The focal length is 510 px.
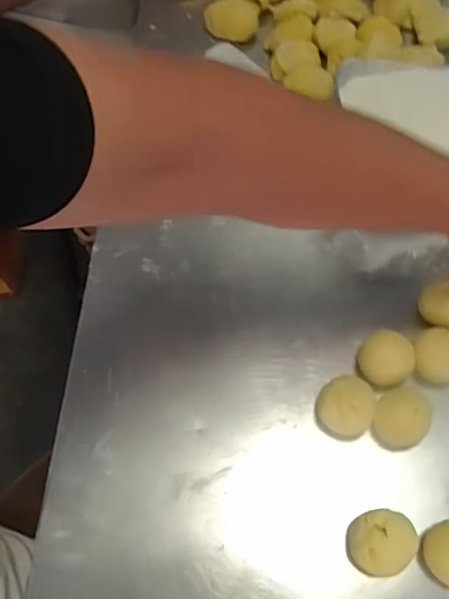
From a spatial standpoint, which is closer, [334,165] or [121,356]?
[334,165]

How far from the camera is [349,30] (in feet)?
1.994

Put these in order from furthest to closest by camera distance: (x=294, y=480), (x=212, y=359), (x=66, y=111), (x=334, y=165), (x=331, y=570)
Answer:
(x=212, y=359), (x=294, y=480), (x=331, y=570), (x=334, y=165), (x=66, y=111)

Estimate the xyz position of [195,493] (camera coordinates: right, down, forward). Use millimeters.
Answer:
(-23, 158, 400)

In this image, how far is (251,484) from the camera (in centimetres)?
40.1

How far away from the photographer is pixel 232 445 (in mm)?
415

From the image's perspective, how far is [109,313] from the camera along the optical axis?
1.573 feet

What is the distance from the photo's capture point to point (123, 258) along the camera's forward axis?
0.506 meters

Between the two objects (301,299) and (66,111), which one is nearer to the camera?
(66,111)

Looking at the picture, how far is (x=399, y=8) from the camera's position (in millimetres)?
603

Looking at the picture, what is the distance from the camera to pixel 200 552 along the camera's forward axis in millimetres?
377

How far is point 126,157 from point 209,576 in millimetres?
302

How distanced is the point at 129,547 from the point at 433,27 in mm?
619

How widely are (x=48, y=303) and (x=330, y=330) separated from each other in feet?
4.102

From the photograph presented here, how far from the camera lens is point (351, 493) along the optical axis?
0.390m

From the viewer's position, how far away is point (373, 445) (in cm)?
40.0

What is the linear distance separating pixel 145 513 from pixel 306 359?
18.6 cm

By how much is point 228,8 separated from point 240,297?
1.301ft

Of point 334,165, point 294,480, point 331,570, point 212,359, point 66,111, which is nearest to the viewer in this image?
point 66,111

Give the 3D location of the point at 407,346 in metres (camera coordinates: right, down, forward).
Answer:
(0.152, 0.039, 0.408)

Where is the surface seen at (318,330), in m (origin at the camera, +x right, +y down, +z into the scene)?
(0.086, 0.029, 0.458)

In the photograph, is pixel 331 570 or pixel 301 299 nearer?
pixel 331 570

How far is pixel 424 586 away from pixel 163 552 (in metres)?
0.200
